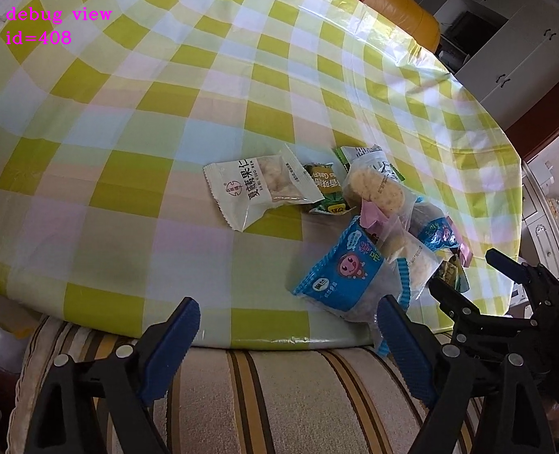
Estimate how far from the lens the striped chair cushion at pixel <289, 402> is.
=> 10.9 centimeters
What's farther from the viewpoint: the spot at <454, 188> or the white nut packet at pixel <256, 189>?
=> The spot at <454, 188>
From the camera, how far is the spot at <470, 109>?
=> 44.9 centimeters
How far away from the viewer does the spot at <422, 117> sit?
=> 44.5 centimeters
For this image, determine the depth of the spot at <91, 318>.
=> 11.4 centimeters
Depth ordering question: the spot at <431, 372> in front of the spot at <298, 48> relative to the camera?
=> Yes
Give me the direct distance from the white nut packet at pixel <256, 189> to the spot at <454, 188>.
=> 42.2 centimeters
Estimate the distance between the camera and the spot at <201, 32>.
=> 28.9 centimeters
